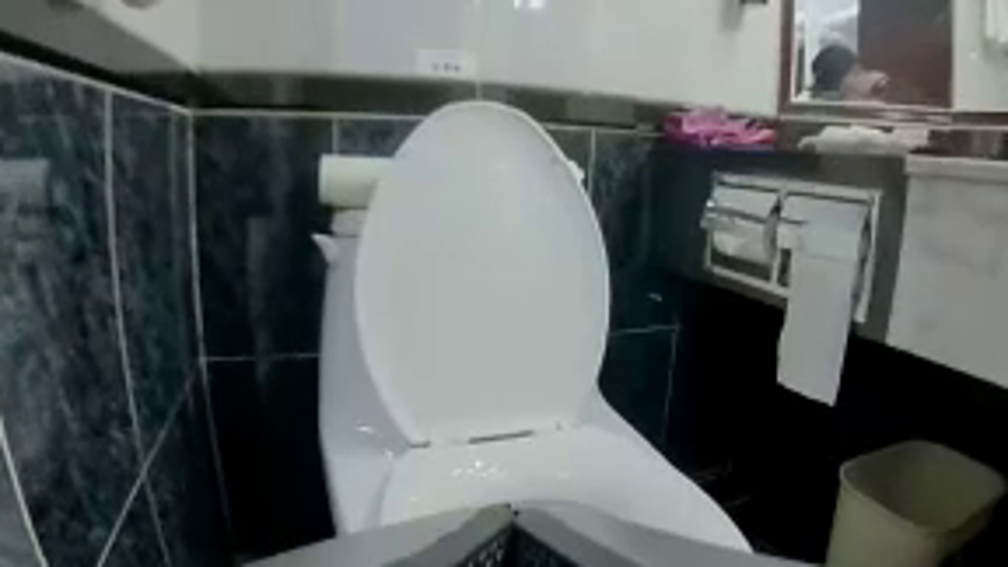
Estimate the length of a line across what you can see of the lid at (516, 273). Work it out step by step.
True size ≈ 34.9 cm
Edges: (358, 273), (607, 273)
Size in pixels = 607 - 358 = 249 px
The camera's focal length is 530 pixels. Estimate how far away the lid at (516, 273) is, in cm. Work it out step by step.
Depth = focal length * true size / size in pixels = 530 * 34.9 / 249 = 74.3 cm
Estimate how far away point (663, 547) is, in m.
0.085
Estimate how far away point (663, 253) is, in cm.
100.8
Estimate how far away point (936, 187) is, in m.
0.498
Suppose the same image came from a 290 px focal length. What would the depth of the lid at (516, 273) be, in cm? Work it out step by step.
Depth = focal length * true size / size in pixels = 290 * 34.9 / 249 = 40.6 cm
